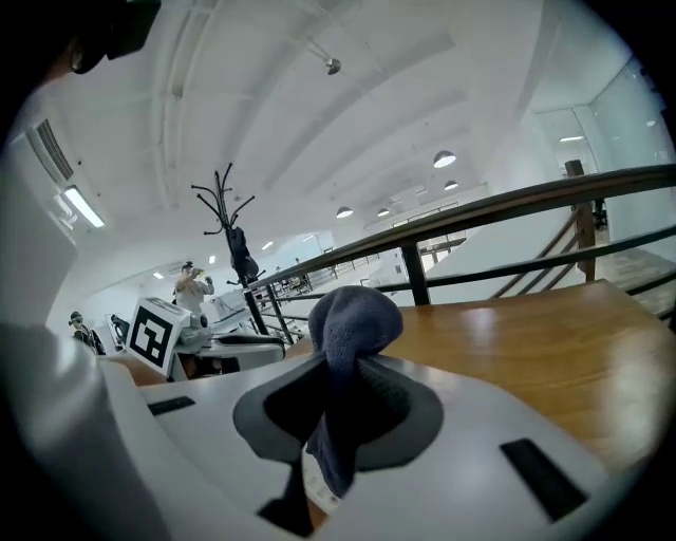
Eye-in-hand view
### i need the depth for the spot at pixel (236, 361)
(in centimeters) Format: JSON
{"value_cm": 15}

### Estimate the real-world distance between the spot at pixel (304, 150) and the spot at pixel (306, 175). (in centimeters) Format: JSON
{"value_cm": 111}

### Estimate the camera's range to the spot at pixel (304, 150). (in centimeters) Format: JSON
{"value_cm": 373}

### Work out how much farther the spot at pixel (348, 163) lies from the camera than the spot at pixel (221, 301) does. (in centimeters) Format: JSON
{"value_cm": 294}

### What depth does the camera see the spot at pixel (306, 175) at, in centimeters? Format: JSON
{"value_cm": 483}

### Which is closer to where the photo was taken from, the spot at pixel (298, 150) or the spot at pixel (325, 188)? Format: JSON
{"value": "spot at pixel (298, 150)"}

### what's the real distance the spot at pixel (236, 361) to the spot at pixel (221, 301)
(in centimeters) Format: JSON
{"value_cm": 229}

